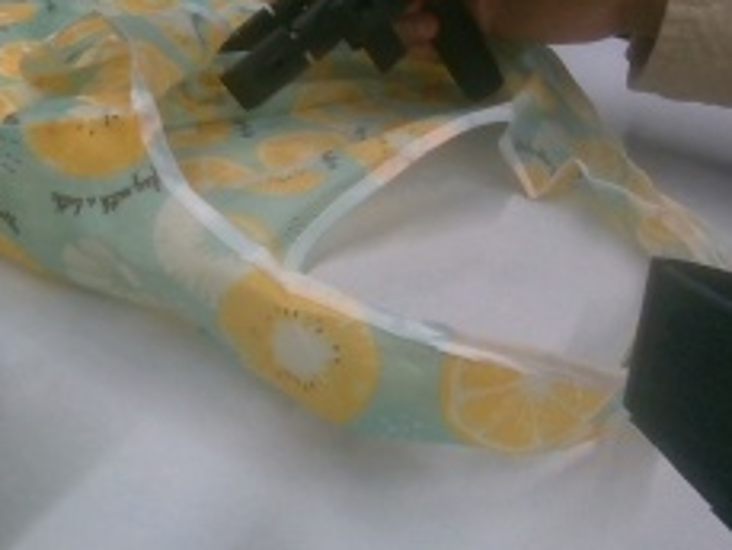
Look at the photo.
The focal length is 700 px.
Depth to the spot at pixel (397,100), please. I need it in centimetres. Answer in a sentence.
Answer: In camera coordinates, the spot at pixel (397,100) has a depth of 38.1 centimetres.
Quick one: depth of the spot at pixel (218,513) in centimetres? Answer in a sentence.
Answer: The camera is separated from the spot at pixel (218,513) by 17.8 centimetres.
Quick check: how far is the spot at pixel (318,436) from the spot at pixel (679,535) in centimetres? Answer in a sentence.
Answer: distance from the spot at pixel (318,436) to the spot at pixel (679,535) is roughly 10.0 centimetres
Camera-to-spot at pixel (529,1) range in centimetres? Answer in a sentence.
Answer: The spot at pixel (529,1) has a depth from the camera of 35.2 centimetres.
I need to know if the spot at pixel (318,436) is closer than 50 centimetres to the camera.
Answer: Yes.
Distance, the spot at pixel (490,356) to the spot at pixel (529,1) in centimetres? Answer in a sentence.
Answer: The segment joining the spot at pixel (490,356) and the spot at pixel (529,1) has a length of 23.4 centimetres.
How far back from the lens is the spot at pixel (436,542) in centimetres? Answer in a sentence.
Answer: The distance from the camera to the spot at pixel (436,542) is 18.8 centimetres.
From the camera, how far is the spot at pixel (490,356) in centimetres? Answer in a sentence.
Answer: The camera sees the spot at pixel (490,356) at a depth of 18.3 centimetres.
